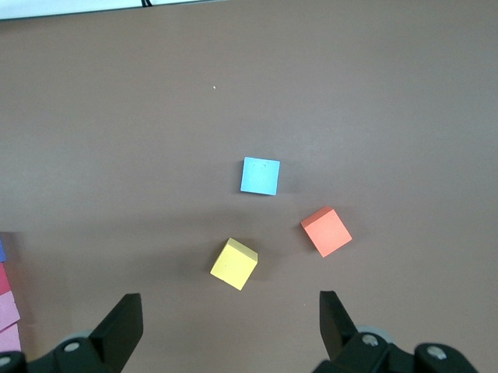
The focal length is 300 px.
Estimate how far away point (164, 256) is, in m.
0.584
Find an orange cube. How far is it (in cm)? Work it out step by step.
Pixel: (324, 227)
Endpoints: (315, 213), (337, 248)
Span in pixels = sqrt((337 - 315)^2 + (248 - 213)^2) = 41 px
Actual span ≈ 7.1 cm
Depth = focal length * actual span / span in pixels = 300 * 7.1 / 41 = 52.0 cm
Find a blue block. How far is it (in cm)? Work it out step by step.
Pixel: (260, 174)
Endpoints: (243, 174), (277, 178)
Span in pixels = sqrt((277 - 243)^2 + (178 - 174)^2) = 34 px
Actual span ≈ 5.8 cm
Depth = focal length * actual span / span in pixels = 300 * 5.8 / 34 = 51.2 cm
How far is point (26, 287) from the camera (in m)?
0.592
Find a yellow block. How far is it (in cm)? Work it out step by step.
Pixel: (234, 266)
Endpoints: (224, 282), (245, 246)
Span in pixels = sqrt((245 - 224)^2 + (282 - 246)^2) = 42 px
Actual span ≈ 7.2 cm
Depth = focal length * actual span / span in pixels = 300 * 7.2 / 42 = 51.4 cm
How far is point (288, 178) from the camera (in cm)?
57.3
